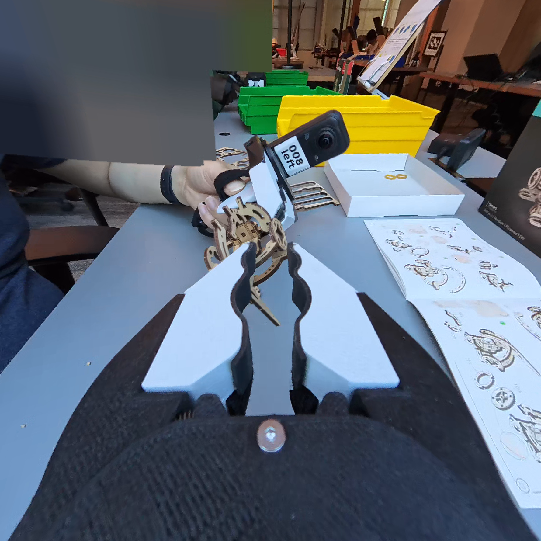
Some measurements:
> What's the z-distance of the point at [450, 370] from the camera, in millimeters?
Approximately 187 mm.
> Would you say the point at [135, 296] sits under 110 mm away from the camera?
No.
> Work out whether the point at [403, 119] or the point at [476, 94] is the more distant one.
The point at [476, 94].
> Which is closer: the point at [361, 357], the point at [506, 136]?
The point at [361, 357].
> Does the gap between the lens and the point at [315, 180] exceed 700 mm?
No.
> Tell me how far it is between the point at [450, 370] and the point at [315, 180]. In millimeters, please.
Approximately 379 mm.
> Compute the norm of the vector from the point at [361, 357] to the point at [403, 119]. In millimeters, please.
Approximately 542 mm.
